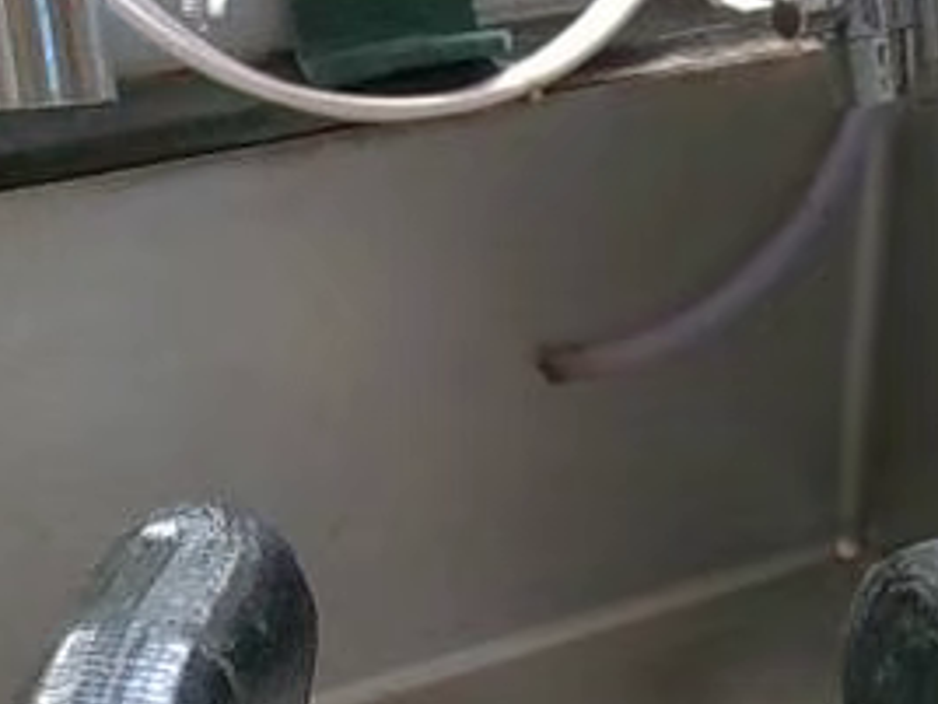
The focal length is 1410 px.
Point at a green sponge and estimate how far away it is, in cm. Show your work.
Location: (383, 8)
Opposite edges: (292, 14), (474, 1)
Size in pixels = sqrt((474 - 292)^2 + (14 - 1)^2) = 182 px
Actual size ≈ 6.3 cm
Depth = focal length * actual size / size in pixels = 1410 * 6.3 / 182 = 48.8 cm
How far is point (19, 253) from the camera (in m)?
0.426
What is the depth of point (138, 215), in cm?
43.5
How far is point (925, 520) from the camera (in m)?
0.560
